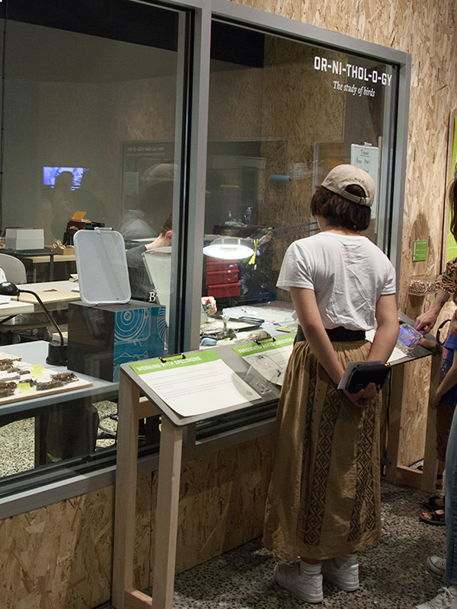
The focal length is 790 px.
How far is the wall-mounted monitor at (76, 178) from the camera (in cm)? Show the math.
Edges: (42, 168), (88, 170)
Actual size ≈ 18.5 cm
Apparent size = √((88 - 42)² + (170 - 168)²) = 46 px
Depth = focal length × actual size / apparent size = 790 × 18.5 / 46 = 317.7 cm
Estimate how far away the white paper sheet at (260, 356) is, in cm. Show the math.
Edges: (233, 348), (292, 348)
Actual size ≈ 23.3 cm
Apparent size = 292 - 233 = 59 px
Depth = focal length × actual size / apparent size = 790 × 23.3 / 59 = 312.0 cm
